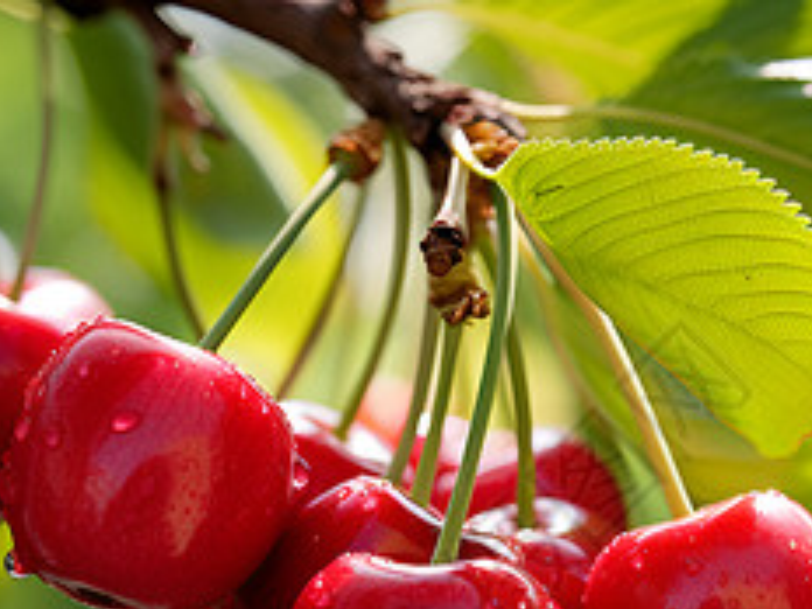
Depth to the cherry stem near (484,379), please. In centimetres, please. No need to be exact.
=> 22 centimetres
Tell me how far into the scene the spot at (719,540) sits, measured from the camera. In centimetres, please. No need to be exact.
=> 22 centimetres
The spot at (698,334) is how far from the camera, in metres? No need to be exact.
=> 0.22 metres
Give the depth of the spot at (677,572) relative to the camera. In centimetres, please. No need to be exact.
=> 22 centimetres
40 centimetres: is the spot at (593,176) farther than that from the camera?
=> no
